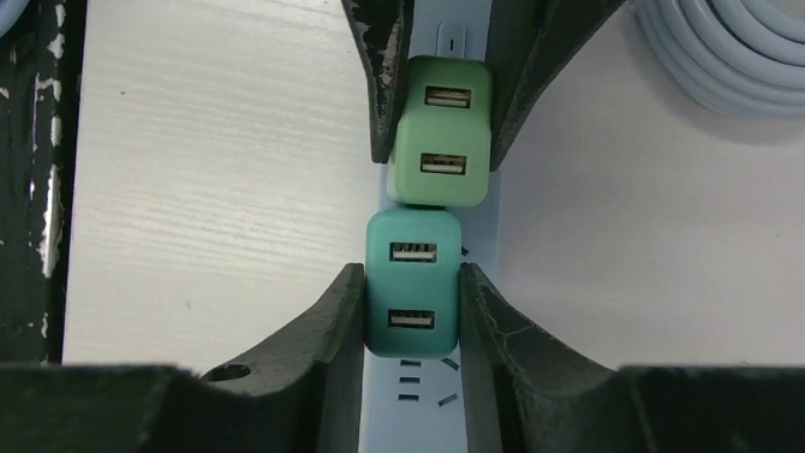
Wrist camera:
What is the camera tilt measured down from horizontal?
81 deg
